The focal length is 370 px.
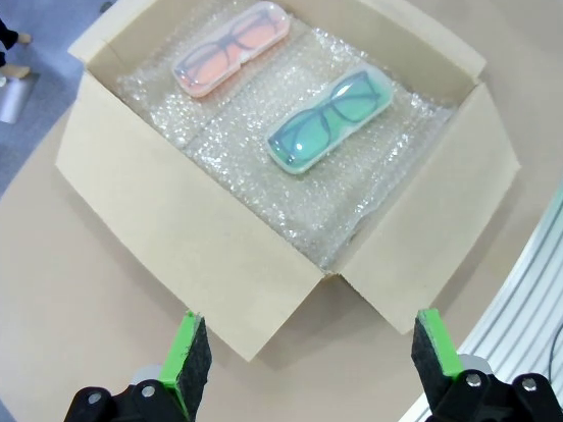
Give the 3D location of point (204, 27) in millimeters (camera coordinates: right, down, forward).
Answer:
(-105, -248, 450)

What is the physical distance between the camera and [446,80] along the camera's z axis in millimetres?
364

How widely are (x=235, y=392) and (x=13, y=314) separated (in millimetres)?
327

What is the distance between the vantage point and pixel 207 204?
12.60 inches

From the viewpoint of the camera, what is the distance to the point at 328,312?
1.268 ft

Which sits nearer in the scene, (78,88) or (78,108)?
(78,108)

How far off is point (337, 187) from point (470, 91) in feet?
0.601

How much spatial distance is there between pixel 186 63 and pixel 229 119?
0.301ft

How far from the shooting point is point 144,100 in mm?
435

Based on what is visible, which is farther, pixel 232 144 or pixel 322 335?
pixel 232 144

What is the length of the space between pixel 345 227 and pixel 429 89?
0.633ft

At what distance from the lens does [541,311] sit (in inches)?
19.76

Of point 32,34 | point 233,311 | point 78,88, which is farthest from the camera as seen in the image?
point 32,34

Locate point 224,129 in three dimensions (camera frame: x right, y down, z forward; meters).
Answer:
(-0.067, -0.095, 0.425)

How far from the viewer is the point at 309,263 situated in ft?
0.969

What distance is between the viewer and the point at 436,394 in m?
0.098

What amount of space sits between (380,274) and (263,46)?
308 millimetres

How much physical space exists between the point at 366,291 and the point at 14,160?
188.6 centimetres

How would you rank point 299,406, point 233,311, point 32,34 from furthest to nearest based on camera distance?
point 32,34
point 299,406
point 233,311

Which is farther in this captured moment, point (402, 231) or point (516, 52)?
point (516, 52)

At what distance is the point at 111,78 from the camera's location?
408 millimetres

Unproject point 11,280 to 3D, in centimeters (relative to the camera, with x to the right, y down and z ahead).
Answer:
(-37.8, 9.4, 41.4)

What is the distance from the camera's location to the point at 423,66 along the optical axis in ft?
1.228
